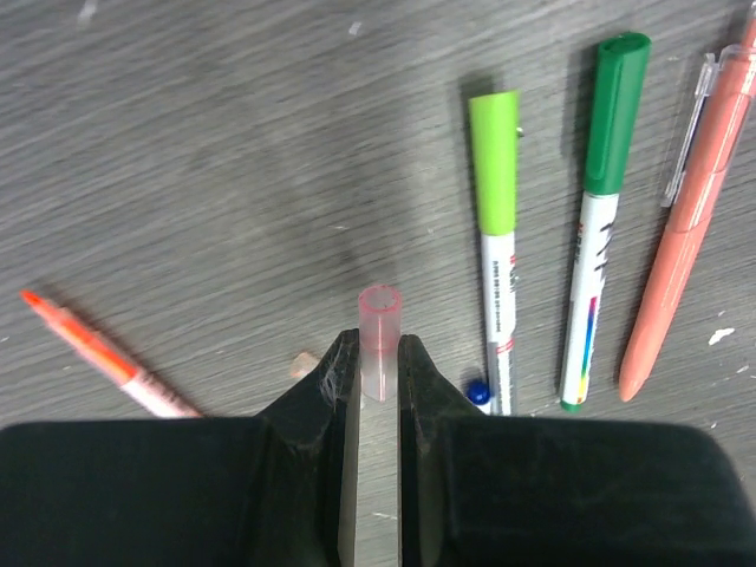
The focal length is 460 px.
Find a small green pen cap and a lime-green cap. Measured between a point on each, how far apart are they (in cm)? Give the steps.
Small green pen cap: at (623, 53), depth ≈ 11.5 cm
Lime-green cap: at (491, 111), depth ≈ 11.8 cm
Difference across the image ≈ 3.6 cm
Depth difference = 11.8 - 11.5 = 0.3 cm
Straight-line distance = √(difference across the image² + depth difference²) = √(3.6² + 0.3²) = 3.6 cm
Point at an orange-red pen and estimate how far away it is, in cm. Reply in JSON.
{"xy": [92, 347], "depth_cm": 15.9}
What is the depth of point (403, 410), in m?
0.09
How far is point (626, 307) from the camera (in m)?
0.18
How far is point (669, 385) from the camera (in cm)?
20.4
